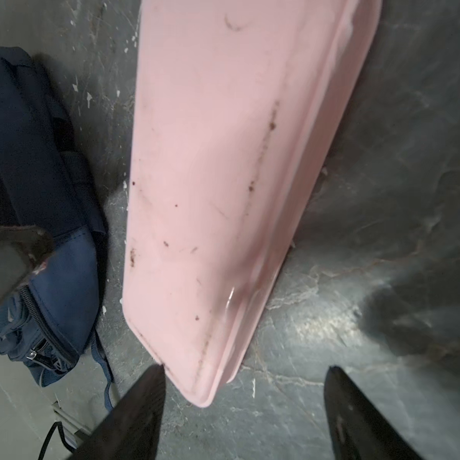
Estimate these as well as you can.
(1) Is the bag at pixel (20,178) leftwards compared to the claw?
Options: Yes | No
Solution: Yes
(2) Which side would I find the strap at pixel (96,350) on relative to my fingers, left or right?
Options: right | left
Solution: left
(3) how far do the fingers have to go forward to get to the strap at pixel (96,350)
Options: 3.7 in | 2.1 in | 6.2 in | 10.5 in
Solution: 6.2 in
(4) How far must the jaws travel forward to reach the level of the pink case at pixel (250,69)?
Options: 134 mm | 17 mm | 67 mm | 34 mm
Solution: 34 mm
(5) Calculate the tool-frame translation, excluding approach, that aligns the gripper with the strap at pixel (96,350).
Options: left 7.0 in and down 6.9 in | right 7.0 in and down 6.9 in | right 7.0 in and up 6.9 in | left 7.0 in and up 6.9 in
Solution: left 7.0 in and down 6.9 in
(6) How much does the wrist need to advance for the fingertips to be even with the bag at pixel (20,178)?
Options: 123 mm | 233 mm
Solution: 123 mm
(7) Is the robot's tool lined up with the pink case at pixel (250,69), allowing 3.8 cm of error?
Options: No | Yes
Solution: No
